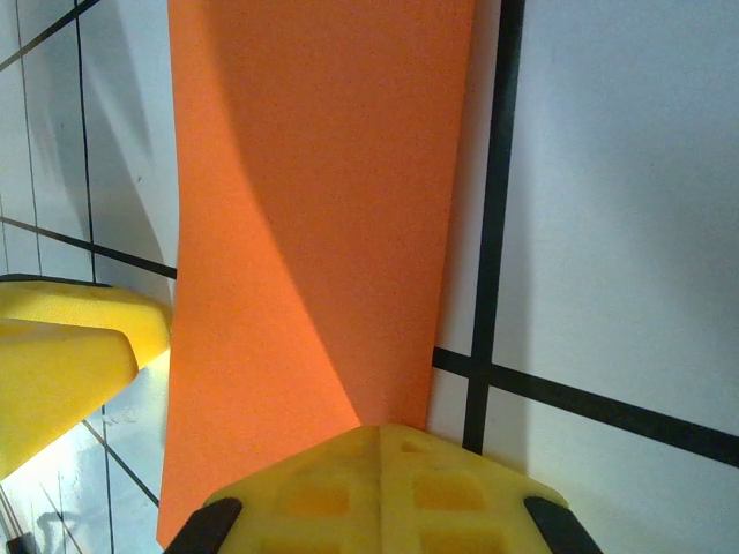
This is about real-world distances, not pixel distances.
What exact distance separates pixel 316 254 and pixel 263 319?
0.027m

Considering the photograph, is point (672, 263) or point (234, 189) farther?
point (234, 189)

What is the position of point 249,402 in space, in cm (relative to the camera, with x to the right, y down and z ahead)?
(-3.3, 3.3, 12.6)

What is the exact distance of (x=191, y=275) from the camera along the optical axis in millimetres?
141

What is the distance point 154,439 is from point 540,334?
0.169 meters

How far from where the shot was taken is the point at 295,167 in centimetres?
10.3

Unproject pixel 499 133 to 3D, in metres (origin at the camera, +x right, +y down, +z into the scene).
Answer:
(0.021, -0.023, 0.072)

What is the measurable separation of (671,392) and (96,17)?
0.222 meters

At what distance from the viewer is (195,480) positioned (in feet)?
0.500

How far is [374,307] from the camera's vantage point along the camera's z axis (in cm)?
9.2

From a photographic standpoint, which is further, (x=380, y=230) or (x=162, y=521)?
(x=162, y=521)

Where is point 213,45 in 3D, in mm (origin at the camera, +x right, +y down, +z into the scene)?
(-41, -63, 120)

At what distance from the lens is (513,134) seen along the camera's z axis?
0.230ft

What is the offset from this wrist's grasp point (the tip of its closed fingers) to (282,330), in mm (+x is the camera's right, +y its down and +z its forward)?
(-24, -22, 20)

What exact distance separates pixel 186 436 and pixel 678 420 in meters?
0.143

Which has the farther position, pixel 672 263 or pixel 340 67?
pixel 340 67

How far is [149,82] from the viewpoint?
15.2 cm

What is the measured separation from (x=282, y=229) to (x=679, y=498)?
8.9 centimetres

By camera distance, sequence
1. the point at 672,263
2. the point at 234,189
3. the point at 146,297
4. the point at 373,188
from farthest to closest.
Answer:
1. the point at 146,297
2. the point at 234,189
3. the point at 373,188
4. the point at 672,263

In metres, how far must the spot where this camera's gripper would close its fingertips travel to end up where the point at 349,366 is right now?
0.018

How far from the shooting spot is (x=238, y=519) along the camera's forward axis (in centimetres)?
5.9

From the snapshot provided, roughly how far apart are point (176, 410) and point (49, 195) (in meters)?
0.171

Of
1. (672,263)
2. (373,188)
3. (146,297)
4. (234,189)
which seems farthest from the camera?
(146,297)

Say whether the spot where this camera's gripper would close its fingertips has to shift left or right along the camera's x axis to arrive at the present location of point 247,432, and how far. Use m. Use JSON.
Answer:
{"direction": "left", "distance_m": 0.036}

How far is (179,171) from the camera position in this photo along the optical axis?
139 mm

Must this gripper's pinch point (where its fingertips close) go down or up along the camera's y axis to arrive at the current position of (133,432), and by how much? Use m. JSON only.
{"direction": "down", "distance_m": 0.032}

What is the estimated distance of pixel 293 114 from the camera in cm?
10.2
